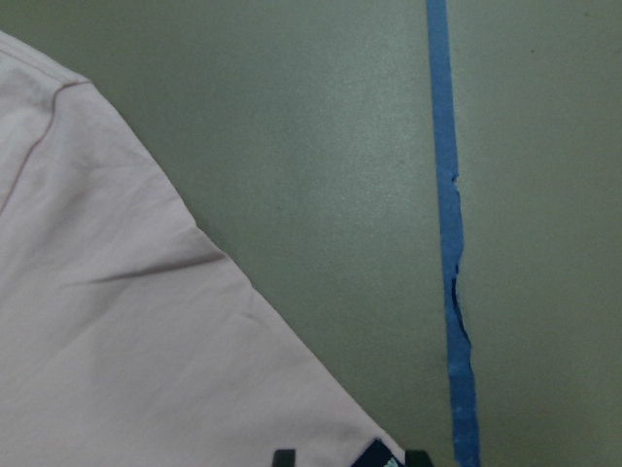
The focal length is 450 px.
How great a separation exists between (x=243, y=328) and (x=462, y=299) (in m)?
0.09

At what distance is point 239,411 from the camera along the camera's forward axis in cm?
17.1

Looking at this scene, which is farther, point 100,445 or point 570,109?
point 570,109

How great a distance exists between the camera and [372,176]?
0.20 m

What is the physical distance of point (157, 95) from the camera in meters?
0.21

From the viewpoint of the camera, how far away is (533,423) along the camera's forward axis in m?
0.17

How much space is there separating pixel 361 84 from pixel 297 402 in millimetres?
142

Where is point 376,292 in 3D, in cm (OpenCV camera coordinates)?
(2.6, 2.5, 18.4)

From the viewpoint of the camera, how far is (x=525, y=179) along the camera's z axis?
0.20 meters

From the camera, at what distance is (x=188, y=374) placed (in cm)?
17.4

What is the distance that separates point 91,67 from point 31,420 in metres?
0.16

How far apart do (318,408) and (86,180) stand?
137 millimetres

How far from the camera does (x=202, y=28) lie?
21.9cm

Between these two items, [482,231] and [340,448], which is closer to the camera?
[340,448]

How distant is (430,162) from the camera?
19.9 centimetres

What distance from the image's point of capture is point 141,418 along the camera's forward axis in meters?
0.17

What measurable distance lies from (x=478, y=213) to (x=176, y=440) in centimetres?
15.1

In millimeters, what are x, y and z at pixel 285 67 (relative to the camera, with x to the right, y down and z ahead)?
(-13, -78, 213)

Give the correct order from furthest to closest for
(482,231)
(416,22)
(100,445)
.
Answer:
(416,22), (482,231), (100,445)

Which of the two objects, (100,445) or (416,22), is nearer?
(100,445)

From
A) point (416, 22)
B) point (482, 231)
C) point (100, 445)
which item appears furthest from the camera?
point (416, 22)

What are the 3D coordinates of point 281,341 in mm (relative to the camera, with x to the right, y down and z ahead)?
(-12, 43, 178)

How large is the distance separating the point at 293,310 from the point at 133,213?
80 millimetres
